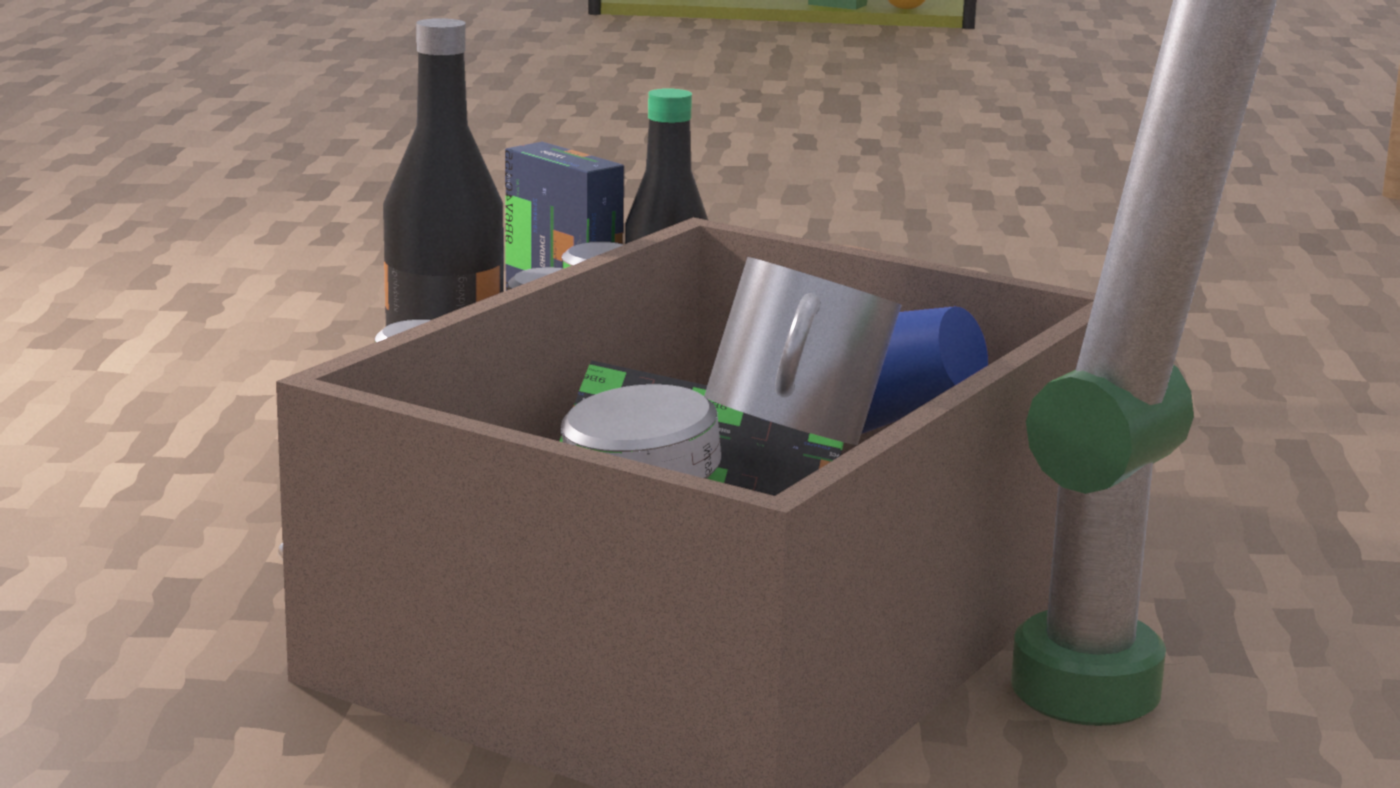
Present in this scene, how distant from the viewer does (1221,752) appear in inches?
45.24

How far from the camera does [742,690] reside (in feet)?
3.393

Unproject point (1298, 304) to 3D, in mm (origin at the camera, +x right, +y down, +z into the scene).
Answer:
(507, -76, 1898)

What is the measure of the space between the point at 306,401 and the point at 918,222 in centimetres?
107.8

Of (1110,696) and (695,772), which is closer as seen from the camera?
(695,772)

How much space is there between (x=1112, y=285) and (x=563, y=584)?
1.011ft

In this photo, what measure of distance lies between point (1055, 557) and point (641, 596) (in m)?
0.248

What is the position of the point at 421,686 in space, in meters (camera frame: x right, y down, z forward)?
(-0.142, 0.150, 1.145)

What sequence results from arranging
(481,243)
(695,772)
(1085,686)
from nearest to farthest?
(695,772), (1085,686), (481,243)

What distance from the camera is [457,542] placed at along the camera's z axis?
110.4 cm

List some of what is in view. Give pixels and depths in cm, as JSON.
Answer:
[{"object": "mug", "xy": [802, 351], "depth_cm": 116.0}]

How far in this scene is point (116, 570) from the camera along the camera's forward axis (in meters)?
1.327

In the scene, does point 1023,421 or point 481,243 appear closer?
point 1023,421

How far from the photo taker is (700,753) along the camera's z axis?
41.66 inches

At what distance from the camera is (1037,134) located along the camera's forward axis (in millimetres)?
2485

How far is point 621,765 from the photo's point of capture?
1.087 meters

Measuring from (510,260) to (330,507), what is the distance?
0.510 meters

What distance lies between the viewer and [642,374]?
1324 millimetres
